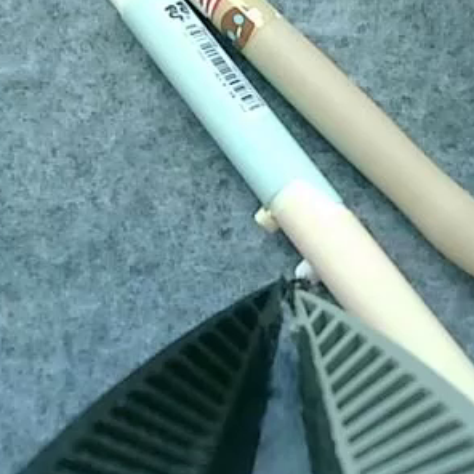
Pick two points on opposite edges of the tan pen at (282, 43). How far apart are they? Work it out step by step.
True size ≈ 1.0 cm
Edges: (259, 68), (297, 29)
Size in pixels = √((297 - 259)² + (68 - 29)²) = 54 px
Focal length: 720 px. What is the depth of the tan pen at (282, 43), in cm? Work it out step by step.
Distance from the camera = focal length · true size / size in pixels = 720 · 1.0 / 54 = 13.3 cm
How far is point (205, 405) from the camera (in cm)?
9.8
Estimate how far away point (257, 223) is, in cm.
14.3
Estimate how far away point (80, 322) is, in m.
0.149
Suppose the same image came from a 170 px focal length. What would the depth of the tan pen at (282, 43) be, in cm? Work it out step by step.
Distance from the camera = focal length · true size / size in pixels = 170 · 1.0 / 54 = 3.1 cm
